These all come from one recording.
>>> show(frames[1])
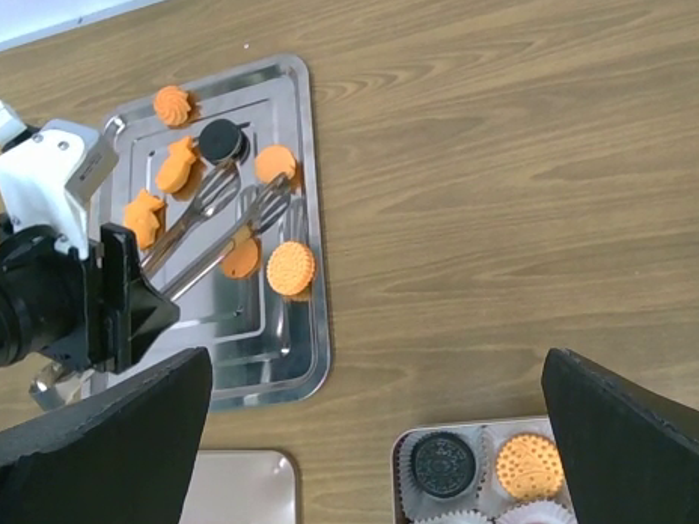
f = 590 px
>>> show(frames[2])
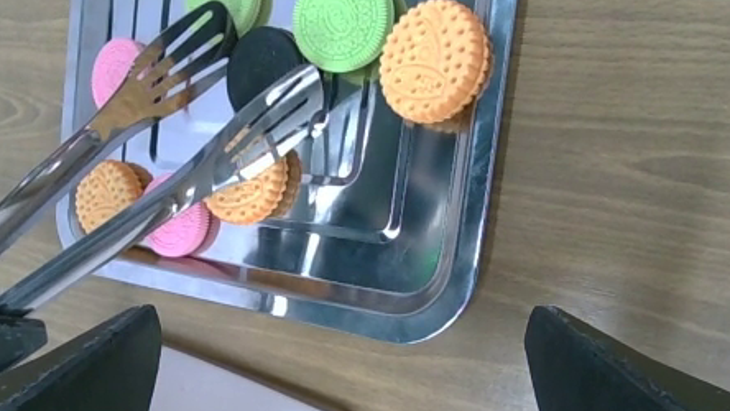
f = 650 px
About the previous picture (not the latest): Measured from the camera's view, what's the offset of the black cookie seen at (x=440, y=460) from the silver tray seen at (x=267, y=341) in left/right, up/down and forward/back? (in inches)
Right 5.8 in, down 3.2 in, back 3.5 in
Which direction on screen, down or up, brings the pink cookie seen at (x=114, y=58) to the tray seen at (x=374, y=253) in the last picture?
Down
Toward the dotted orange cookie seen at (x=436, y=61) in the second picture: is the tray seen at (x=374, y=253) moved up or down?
Up
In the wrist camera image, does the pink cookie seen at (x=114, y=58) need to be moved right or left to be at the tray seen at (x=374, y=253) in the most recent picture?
Right
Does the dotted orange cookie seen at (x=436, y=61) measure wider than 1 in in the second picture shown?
Yes
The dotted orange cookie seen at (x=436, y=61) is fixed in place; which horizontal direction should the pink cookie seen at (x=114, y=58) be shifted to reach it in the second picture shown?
Right
